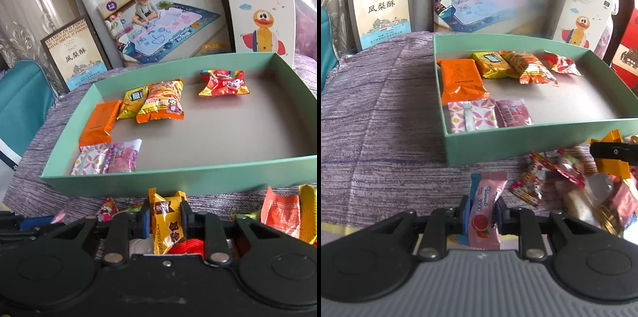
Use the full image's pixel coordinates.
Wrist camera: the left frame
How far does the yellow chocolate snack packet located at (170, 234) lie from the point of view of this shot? The depth of the yellow chocolate snack packet located at (170, 234) is 119 mm.
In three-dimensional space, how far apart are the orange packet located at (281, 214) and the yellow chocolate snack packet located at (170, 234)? The straight-line distance between the orange packet located at (281, 214) and the yellow chocolate snack packet located at (170, 234) is 108 mm.
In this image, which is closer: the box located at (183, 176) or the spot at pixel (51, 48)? Of the box located at (183, 176) and the spot at pixel (51, 48), the camera is closer to the box located at (183, 176).
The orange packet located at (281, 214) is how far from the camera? By my estimate, the orange packet located at (281, 214) is 136 mm from the camera.
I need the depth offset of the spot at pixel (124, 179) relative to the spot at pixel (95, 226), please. Measured from the camera, the spot at pixel (124, 179) sits behind the spot at pixel (95, 226) by 101 mm.
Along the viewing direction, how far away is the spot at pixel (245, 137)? From the viewpoint of this photo, the spot at pixel (245, 137) is 222 mm away.
